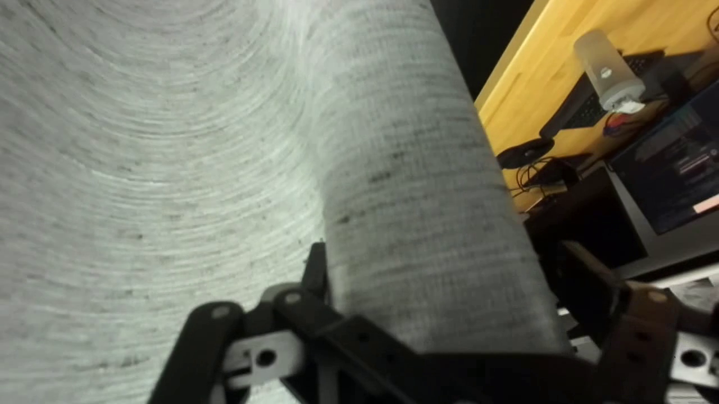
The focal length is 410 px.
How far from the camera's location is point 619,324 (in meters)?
0.099

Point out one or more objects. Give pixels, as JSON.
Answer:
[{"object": "desk", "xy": [522, 73]}, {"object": "monitor", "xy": [674, 169]}, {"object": "translucent cup", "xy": [609, 73]}]

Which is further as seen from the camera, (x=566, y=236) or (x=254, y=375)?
(x=566, y=236)

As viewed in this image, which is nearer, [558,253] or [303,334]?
[303,334]

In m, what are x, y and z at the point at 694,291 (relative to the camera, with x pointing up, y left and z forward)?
(-0.327, -1.236, 1.533)

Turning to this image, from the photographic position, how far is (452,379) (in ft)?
0.250

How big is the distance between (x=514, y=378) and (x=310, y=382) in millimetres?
51

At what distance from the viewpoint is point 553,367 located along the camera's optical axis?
0.297 feet

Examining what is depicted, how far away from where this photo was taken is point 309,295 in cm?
11.6

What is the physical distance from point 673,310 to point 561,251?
0.150 feet

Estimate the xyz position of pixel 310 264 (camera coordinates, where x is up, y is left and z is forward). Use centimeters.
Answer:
(-2.0, 1.7, 13.8)

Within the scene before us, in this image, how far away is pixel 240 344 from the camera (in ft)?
0.336

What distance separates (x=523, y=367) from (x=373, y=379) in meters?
0.035

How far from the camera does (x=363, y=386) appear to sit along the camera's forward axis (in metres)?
0.083

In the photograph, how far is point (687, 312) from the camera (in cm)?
11.4

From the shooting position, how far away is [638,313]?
105 millimetres

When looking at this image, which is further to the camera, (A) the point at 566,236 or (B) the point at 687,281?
(A) the point at 566,236
